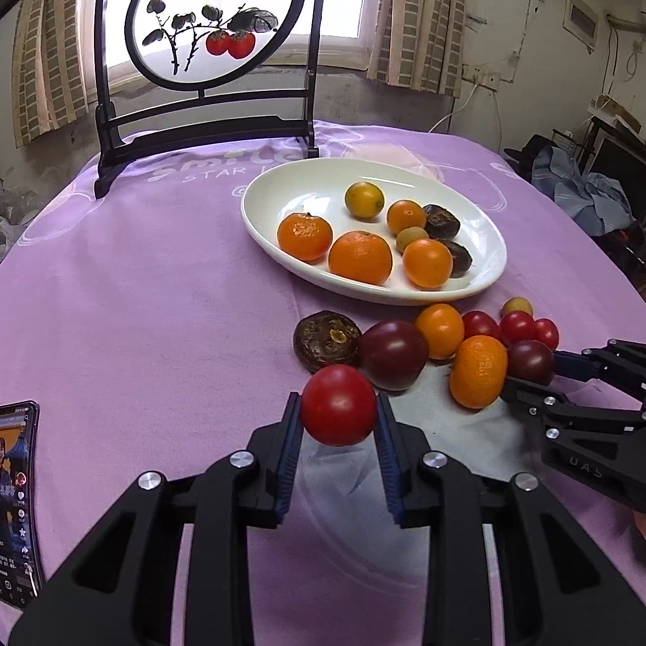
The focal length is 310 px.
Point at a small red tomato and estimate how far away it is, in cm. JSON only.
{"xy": [337, 404], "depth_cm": 10.1}
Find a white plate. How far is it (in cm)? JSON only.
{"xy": [312, 187], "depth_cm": 31.9}
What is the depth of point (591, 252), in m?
0.35
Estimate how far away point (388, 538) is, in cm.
12.5
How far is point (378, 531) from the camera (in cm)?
12.7
